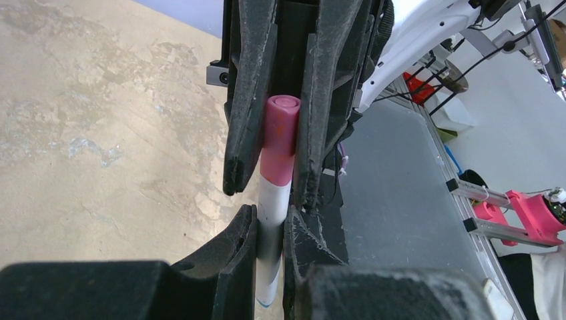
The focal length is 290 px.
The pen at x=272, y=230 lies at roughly 10.8 centimetres from the camera.
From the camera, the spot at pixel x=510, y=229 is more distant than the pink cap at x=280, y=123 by 67.7 centimetres.
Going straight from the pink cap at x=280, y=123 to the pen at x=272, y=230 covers 4.4 centimetres.
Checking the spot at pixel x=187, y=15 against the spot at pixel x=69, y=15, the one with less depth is the spot at pixel x=69, y=15.
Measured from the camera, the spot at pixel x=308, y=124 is 8.0 centimetres away.
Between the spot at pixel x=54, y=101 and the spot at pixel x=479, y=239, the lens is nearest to the spot at pixel x=54, y=101.
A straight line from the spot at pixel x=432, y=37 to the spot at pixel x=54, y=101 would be 49.4 centimetres long.
